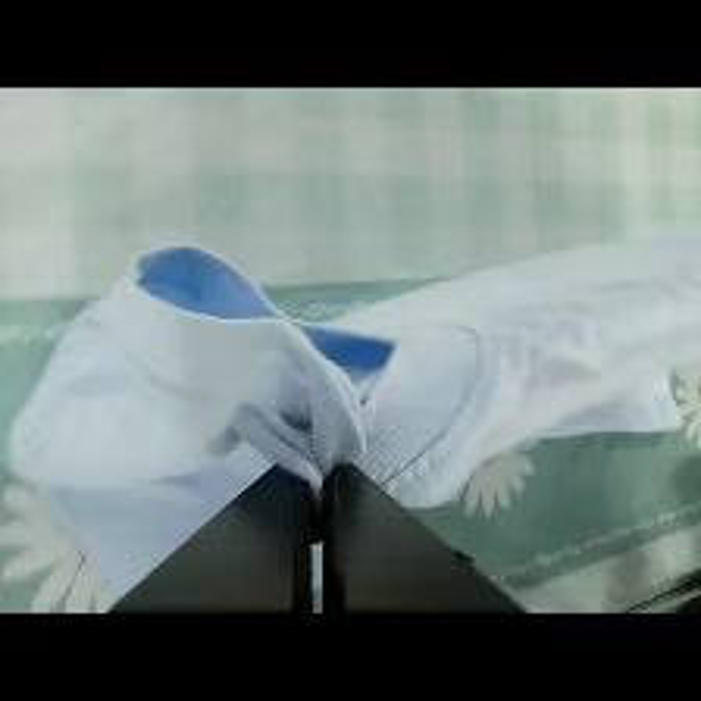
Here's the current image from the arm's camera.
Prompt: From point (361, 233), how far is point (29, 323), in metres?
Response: 0.243 metres

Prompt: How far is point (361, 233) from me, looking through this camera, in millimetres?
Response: 557 millimetres

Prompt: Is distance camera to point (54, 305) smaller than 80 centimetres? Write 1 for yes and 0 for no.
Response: 1

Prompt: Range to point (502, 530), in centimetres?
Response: 61.8 centimetres

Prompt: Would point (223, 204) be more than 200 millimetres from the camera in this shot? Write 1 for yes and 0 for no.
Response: 1

